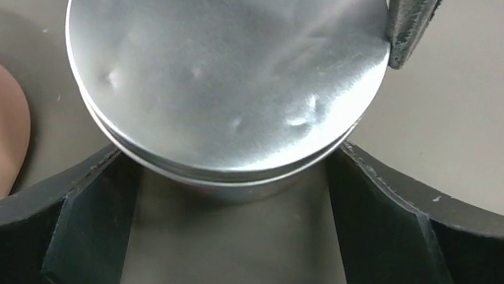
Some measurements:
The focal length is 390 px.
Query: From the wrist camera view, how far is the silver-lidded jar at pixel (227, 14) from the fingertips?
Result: The silver-lidded jar at pixel (227, 14) is 64 millimetres away.
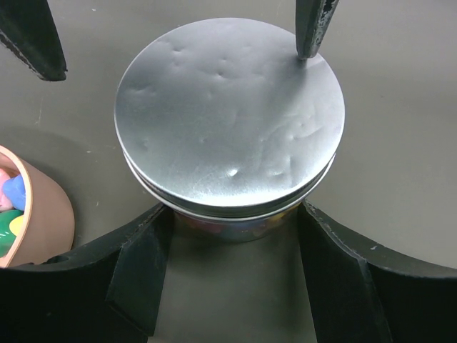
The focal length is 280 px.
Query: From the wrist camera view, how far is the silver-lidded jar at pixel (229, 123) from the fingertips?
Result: The silver-lidded jar at pixel (229, 123) is 65 millimetres away.
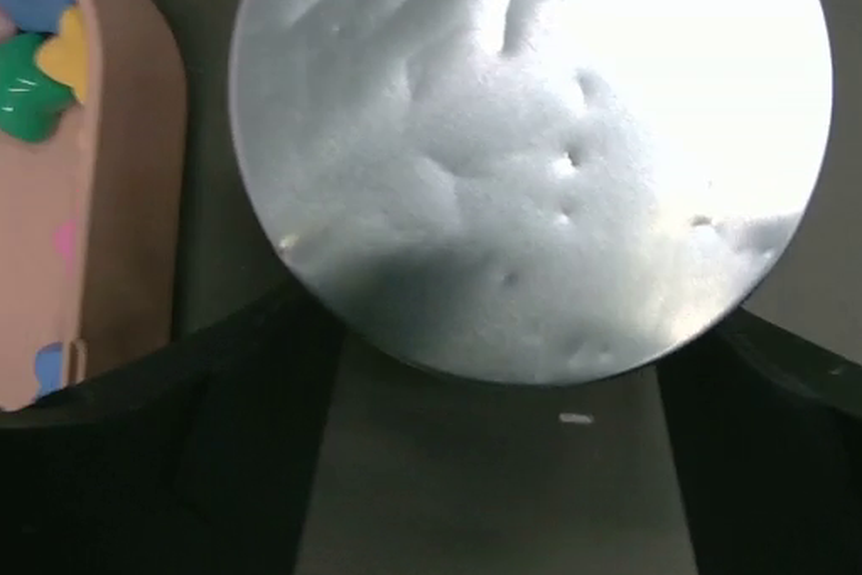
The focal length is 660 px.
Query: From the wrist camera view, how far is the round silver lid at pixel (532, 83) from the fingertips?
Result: The round silver lid at pixel (532, 83) is 72 millimetres away.
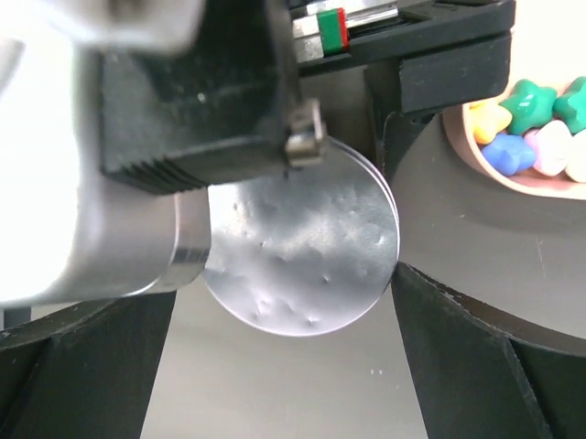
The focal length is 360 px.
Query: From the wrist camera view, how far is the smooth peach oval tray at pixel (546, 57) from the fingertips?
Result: The smooth peach oval tray at pixel (546, 57) is 153 millimetres away.
